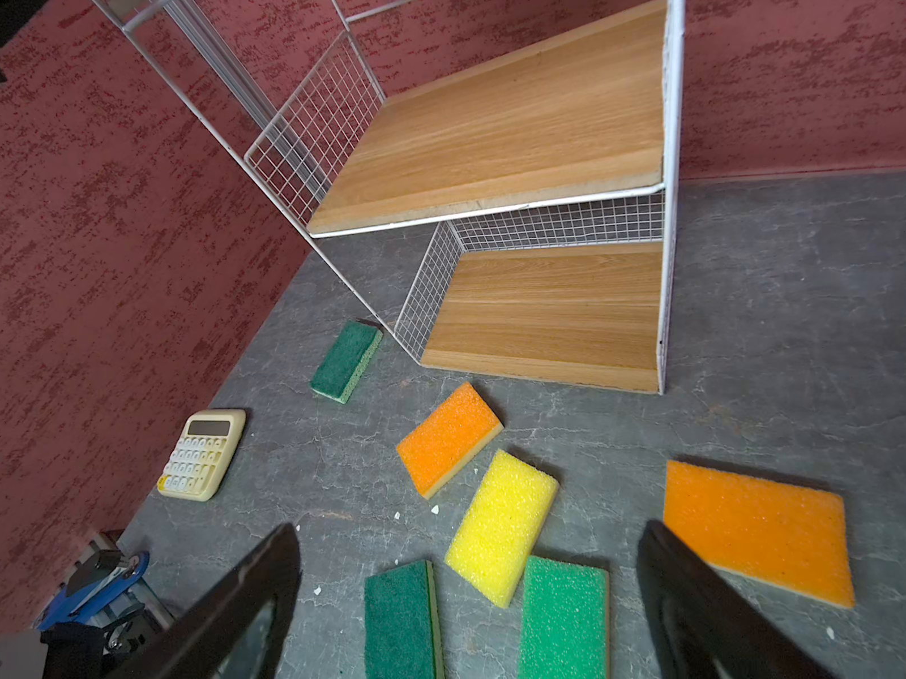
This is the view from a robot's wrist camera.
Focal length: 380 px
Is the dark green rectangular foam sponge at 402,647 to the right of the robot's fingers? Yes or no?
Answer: no
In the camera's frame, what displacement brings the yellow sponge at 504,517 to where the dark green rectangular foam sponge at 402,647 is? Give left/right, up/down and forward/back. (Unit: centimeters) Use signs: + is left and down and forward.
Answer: +9.4, +10.0, -2.2
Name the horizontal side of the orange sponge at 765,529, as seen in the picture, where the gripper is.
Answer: left
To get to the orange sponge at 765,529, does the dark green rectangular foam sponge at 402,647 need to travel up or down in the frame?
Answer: up
